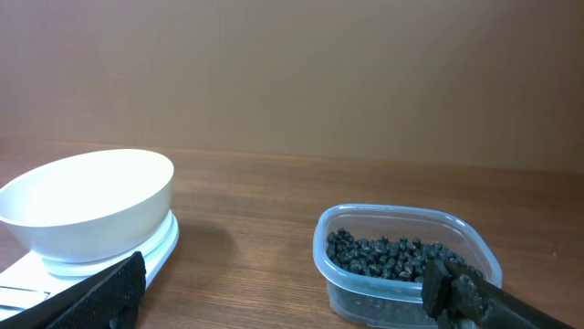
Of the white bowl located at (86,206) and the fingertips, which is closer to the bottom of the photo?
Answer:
the fingertips
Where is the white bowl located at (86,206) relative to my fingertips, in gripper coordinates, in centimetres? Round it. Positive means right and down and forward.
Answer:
(-26, 13, 24)
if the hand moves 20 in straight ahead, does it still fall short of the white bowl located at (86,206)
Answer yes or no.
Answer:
no
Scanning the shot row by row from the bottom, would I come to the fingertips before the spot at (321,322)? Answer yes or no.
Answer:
no
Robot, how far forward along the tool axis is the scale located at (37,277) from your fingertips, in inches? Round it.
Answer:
6
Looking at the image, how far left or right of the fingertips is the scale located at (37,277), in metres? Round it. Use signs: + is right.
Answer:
-0.26
